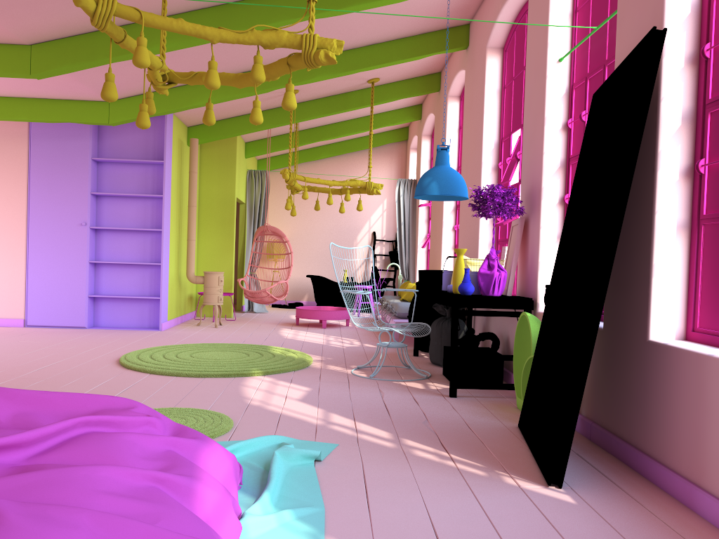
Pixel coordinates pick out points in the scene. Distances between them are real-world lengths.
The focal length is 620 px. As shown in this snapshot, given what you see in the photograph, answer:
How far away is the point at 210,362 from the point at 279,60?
2.97 meters

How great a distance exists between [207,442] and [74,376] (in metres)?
3.16

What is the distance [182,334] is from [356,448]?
17.6 feet

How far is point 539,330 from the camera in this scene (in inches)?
162

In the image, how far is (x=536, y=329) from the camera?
175 inches

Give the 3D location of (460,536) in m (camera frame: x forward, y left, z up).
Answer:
(2.43, -0.39, -1.02)

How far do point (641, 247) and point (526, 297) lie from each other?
182 centimetres

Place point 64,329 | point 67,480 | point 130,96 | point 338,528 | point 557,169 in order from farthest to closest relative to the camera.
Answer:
point 64,329, point 130,96, point 557,169, point 338,528, point 67,480

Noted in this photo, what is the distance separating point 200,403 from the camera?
4.45 m

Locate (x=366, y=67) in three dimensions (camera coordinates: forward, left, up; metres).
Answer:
(7.85, -0.08, 2.65)

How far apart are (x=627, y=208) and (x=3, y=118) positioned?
7.38 m

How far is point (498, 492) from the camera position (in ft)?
9.59

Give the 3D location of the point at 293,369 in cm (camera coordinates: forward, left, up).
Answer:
(587, 63, -88)

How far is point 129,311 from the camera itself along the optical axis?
8811 millimetres

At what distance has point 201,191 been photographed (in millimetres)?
10743

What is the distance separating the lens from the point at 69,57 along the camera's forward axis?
571 cm

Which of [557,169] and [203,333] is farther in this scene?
[203,333]

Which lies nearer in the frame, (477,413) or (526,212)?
(477,413)

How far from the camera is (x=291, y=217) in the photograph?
14.1 metres

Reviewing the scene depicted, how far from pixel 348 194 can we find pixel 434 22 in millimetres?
2895

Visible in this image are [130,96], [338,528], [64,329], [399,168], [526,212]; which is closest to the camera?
[338,528]

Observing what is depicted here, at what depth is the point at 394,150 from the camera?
1414 cm

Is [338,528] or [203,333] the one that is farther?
[203,333]
